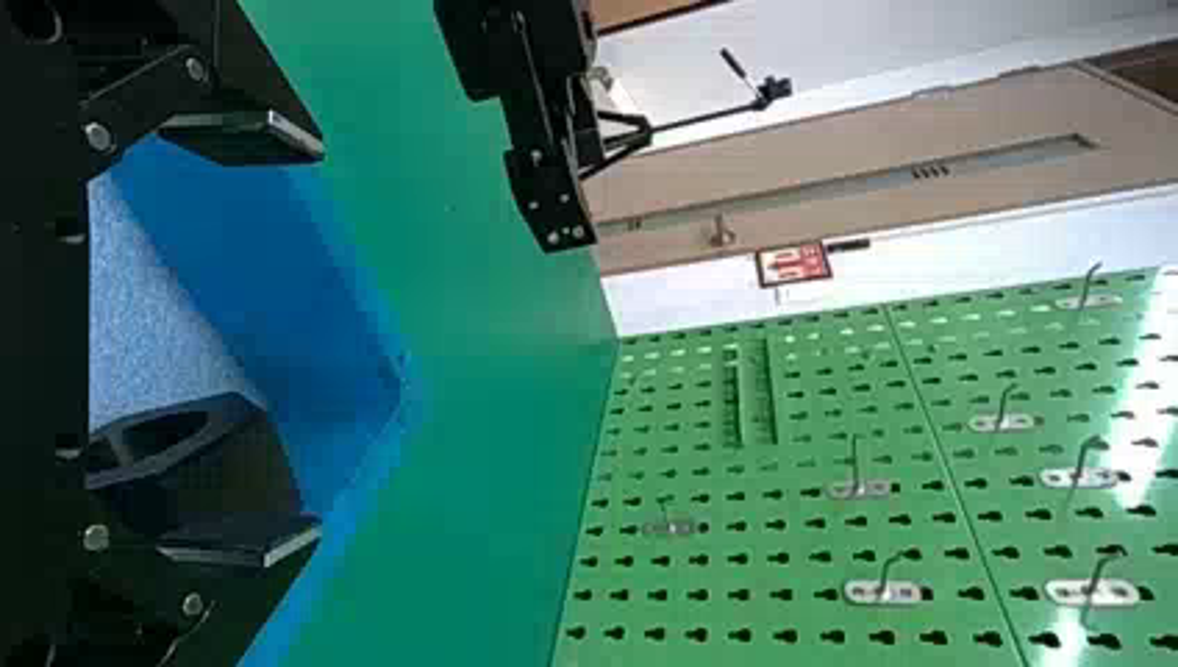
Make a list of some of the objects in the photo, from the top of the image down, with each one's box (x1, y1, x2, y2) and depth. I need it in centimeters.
- red exit sign: [756, 242, 833, 286], 171.0 cm
- metal pegboard hook: [1056, 261, 1122, 314], 95.5 cm
- green pegboard: [553, 272, 1178, 667], 75.6 cm
- metal pegboard hook: [970, 384, 1036, 434], 81.4 cm
- metal pegboard hook: [828, 434, 892, 500], 79.5 cm
- metal pegboard hook: [1039, 436, 1117, 500], 72.0 cm
- metal pegboard hook: [642, 495, 700, 536], 82.9 cm
- metal pegboard hook: [1045, 545, 1142, 625], 61.8 cm
- metal pegboard hook: [845, 547, 922, 606], 67.5 cm

